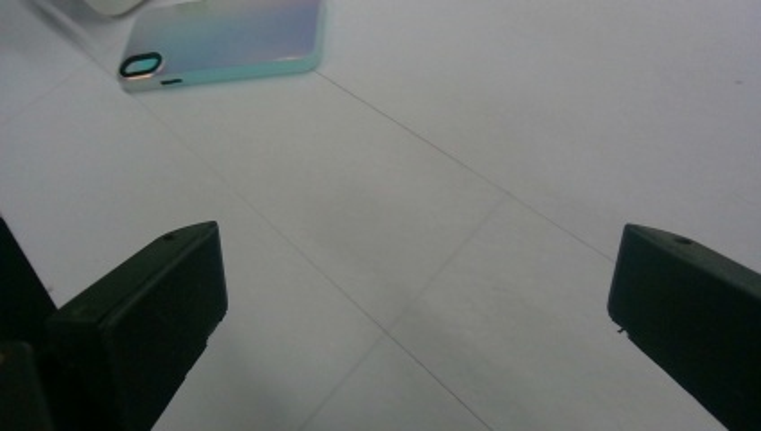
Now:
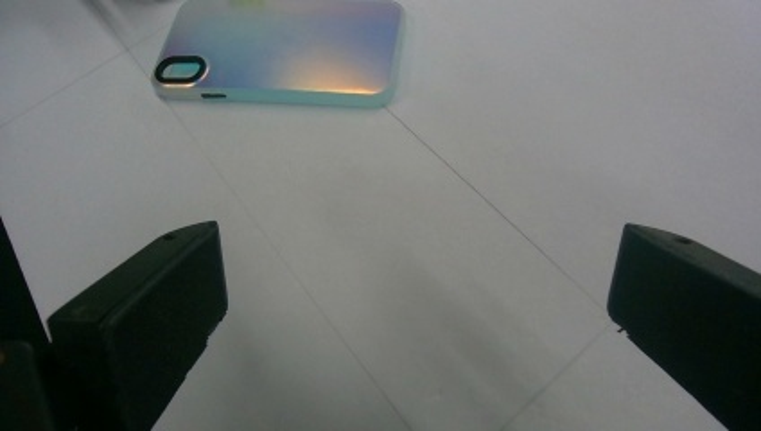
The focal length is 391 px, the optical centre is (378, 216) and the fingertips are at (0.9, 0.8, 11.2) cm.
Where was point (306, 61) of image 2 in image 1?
[246, 43]
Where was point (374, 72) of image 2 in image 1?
[301, 41]
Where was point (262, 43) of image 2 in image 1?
[208, 35]
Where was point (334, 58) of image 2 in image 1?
[268, 37]
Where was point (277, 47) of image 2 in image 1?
[220, 36]
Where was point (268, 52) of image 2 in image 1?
[213, 41]
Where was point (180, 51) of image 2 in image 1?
[139, 50]
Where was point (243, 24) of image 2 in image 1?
[191, 23]
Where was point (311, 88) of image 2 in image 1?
[251, 62]
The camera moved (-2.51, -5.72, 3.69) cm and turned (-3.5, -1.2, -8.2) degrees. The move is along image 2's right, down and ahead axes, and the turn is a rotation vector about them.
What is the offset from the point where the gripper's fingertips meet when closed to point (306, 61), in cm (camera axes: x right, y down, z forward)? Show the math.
In image 1: (246, 43)
Lens distortion: small
Corrected for the turn = (246, 43) rotated by (3.5, 1.2, 8.2) degrees = (279, -2)
Disparity in y = -2 - 61 = -63 px
Pixels from centre = -2 - 216 = -218 px
Depth = (focal length * move down - pixels from centre * move ahead) / disparity = (391 * (-5.72) - (-218) * 3.69) / (-63) = (-2236.52 - (-804.42)) / (-63) = -1432.1 / (-63) = 22.7 cm
Right of the camera = (x - centre x) * depth / focal length = (306 - 378) * 22.7 / 391 = -4.2 cm
Down from the camera = (y - centre y) * depth / focal length = (61 - 216) * 22.7 / 391 = -9.0 cm
Offset = (right, down, depth) - fingertips = (-4.2, -9.0, 22.7) - (0.9, 0.8, 11.2) = (-5.1, -9.8, 11.5) cm
Would closing now pinch that exact spot? no
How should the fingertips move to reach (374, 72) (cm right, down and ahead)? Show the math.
In image 1: (301, 41)
Lens distortion: small
Corrected for the turn = (301, 41) rotated by (3.5, 1.2, 8.2) degrees = (335, 3)
Disparity in y = 3 - 72 = -69 px
Pixels from centre = 3 - 216 = -213 px
Depth = (focal length * move down - pixels from centre * move ahead) / disparity = (391 * (-5.72) - (-213) * 3.69) / (-69) = (-2236.52 - (-785.97)) / (-69) = -1450.55 / (-69) = 21.0 cm
Right of the camera = (x - centre x) * depth / focal length = (374 - 378) * 21.0 / 391 = -0.2 cm
Down from the camera = (y - centre y) * depth / focal length = (72 - 216) * 21.0 / 391 = -7.7 cm
Offset = (right, down, depth) - fingertips = (-0.2, -7.7, 21.0) - (0.9, 0.8, 11.2) = (-1.1, -8.5, 9.8) cm
Would closing now pinch that exact spot? no
